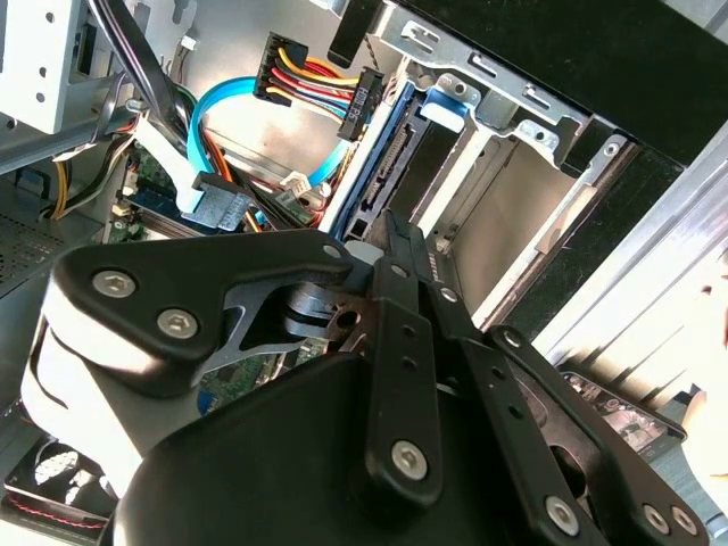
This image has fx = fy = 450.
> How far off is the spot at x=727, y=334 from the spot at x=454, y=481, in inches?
15.3 inches
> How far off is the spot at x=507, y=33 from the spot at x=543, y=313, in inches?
4.3 inches
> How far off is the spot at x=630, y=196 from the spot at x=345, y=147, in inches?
6.1 inches
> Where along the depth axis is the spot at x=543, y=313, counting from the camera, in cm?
18.8 centimeters
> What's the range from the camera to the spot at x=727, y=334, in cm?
35.0 centimeters
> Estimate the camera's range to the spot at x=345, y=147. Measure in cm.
26.6 centimeters
